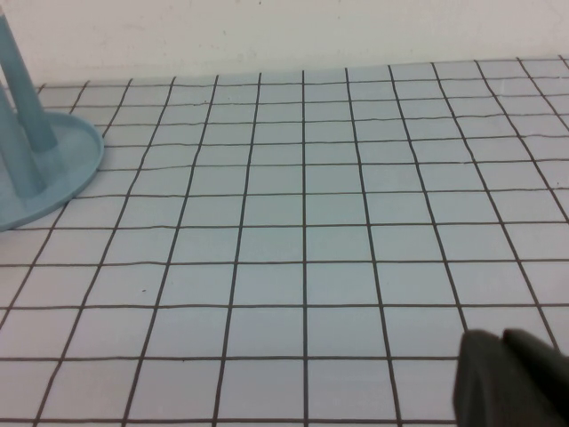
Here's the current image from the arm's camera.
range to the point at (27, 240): 38.8 cm
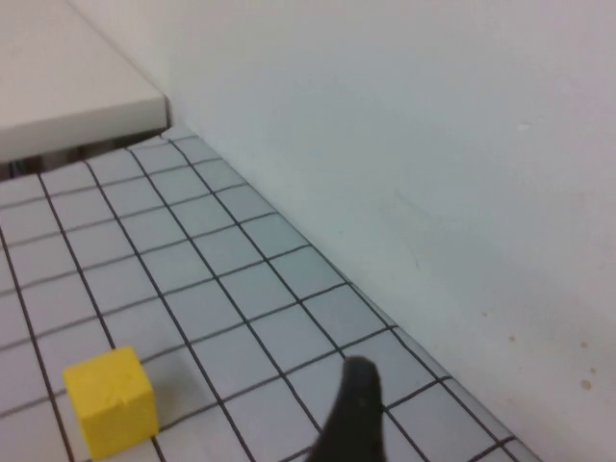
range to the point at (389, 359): 36.4 cm
